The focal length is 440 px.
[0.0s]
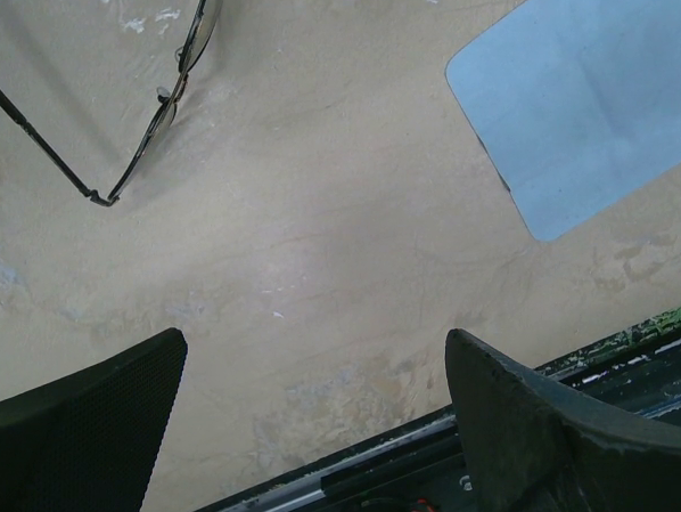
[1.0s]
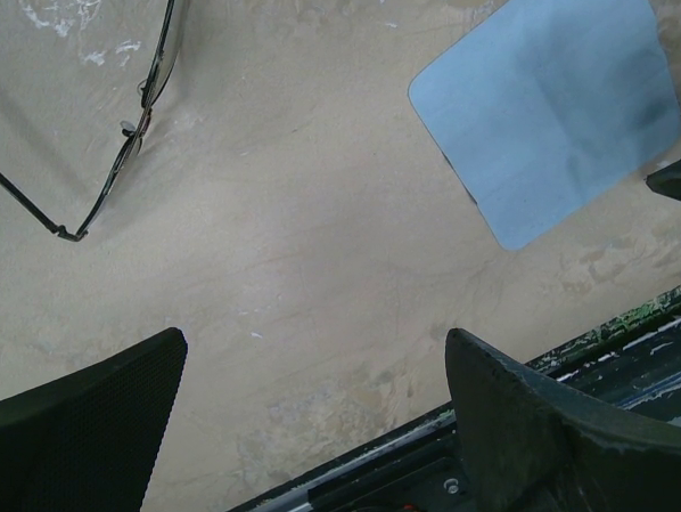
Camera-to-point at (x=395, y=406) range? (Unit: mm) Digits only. 352
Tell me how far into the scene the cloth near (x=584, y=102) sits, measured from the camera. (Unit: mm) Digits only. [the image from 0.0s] 256
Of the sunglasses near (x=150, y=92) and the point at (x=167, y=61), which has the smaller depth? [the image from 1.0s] sunglasses near (x=150, y=92)
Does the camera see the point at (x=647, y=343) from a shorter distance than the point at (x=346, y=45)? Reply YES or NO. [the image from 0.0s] NO
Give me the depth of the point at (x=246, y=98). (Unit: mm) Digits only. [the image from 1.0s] 238
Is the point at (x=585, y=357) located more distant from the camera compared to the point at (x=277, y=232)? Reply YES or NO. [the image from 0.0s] YES
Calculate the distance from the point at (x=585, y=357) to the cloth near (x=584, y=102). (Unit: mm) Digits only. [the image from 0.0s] 196
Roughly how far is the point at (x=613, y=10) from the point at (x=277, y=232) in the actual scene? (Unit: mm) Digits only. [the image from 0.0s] 222
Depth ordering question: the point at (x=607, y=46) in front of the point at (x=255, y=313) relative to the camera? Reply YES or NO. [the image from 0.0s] YES
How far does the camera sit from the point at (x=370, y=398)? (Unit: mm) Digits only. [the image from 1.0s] 345
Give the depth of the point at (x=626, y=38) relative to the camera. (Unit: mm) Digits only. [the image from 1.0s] 253
